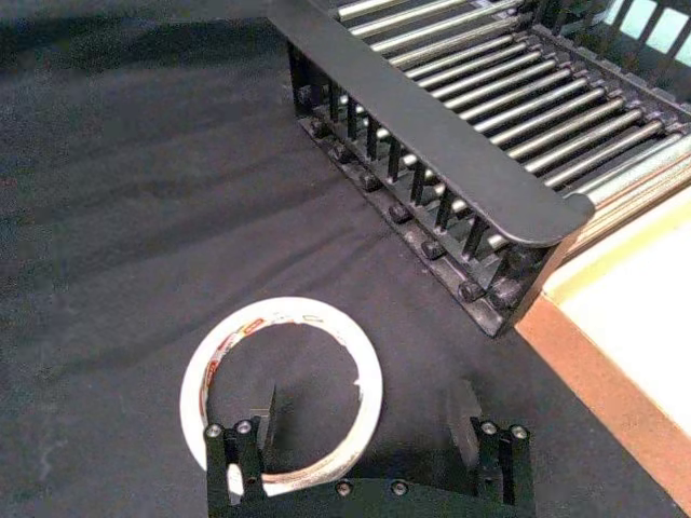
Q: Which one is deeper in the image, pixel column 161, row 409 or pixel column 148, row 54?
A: pixel column 148, row 54
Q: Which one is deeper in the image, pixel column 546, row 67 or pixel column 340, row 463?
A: pixel column 546, row 67
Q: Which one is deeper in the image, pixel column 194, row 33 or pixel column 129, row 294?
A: pixel column 194, row 33
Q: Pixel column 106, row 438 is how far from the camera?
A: 19.2 cm
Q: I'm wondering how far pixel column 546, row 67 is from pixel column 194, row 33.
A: 32.2 cm
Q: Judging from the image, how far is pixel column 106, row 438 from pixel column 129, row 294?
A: 7.8 cm
